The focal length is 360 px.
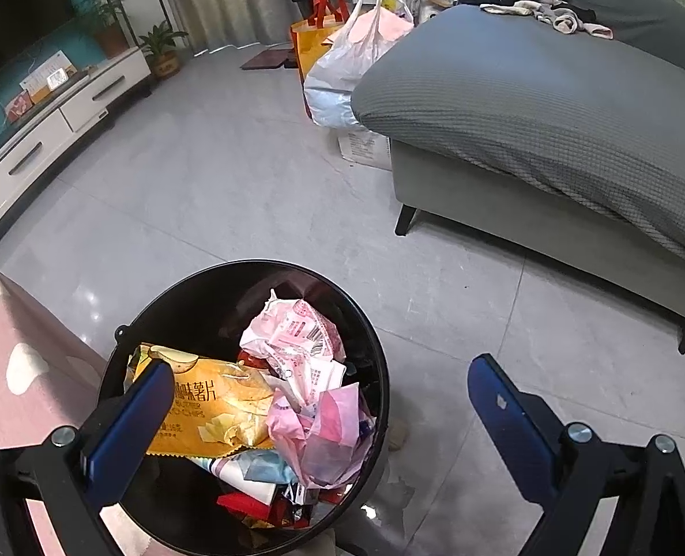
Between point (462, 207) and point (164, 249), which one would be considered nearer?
point (462, 207)

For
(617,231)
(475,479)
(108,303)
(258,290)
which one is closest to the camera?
(258,290)

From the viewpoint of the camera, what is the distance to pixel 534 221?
557 millimetres

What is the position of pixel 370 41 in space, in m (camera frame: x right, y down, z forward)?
(0.069, -0.529, 0.671)

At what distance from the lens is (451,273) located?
0.74 metres

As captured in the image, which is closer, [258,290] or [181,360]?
[181,360]

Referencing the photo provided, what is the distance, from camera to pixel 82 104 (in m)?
1.34

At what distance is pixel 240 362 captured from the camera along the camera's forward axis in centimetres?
33.6

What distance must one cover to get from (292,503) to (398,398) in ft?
1.18

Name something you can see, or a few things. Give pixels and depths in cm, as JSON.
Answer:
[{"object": "grey sofa", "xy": [559, 116], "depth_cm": 38.1}, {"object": "pink plastic bag", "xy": [324, 433], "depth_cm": 18.2}]

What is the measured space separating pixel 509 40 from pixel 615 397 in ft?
2.42

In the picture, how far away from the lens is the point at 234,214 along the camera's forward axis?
94.8 centimetres

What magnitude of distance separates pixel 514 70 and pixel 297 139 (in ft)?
2.65

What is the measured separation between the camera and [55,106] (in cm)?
120.8

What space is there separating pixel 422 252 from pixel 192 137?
1.06m

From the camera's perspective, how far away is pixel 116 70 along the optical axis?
1433 millimetres

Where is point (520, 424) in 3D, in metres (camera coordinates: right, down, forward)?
(0.046, 0.038, 0.077)

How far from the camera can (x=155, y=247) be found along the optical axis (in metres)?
0.93
